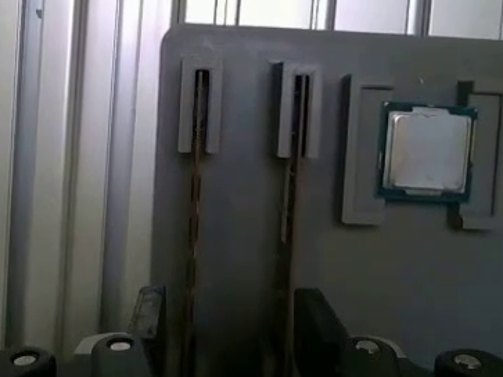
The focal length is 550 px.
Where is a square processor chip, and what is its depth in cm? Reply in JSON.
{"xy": [427, 142], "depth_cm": 20.7}
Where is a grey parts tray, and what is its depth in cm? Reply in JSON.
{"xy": [427, 277], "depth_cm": 22.2}
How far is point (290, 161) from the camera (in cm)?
21.1
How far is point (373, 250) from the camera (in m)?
0.221
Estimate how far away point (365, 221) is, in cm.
21.0
